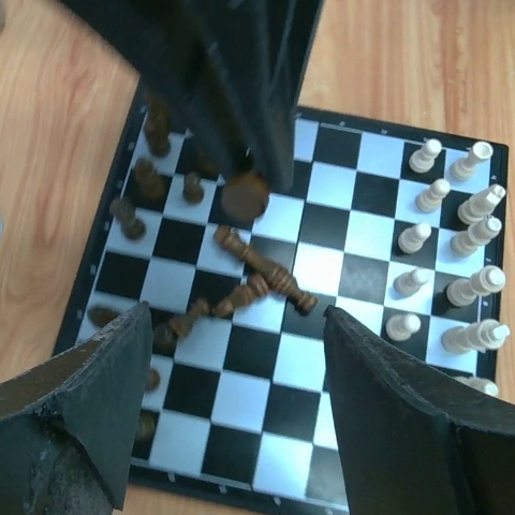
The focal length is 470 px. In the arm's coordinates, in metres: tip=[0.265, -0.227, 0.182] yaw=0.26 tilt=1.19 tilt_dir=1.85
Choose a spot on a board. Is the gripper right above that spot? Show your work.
Board: pixel (241, 450)
Spot straight below the gripper: (251, 361)
Gap right in the picture ≈ -0.005 m
Gap up in the picture ≈ -0.054 m
Picture right, in the arm's axes = (cos(yaw), sin(yaw)) = (cos(0.26), sin(0.26)) = (0.966, 0.257)
Picture up, in the arm's axes = (-sin(yaw), cos(yaw)) = (-0.257, 0.966)
Move = gap right × picture right + gap up × picture up = -0.005 × (0.966, 0.257) + (-0.054) × (-0.257, 0.966) = (0.009, -0.053) m
Target = tip + move = (0.265, -0.227) + (0.009, -0.053) = (0.274, -0.280) m
Distance to move = √(0.009² + (-0.053)²) = 0.054 m
Lined up (within 0.02 m)? 0.054 ≥ 0.02, so no
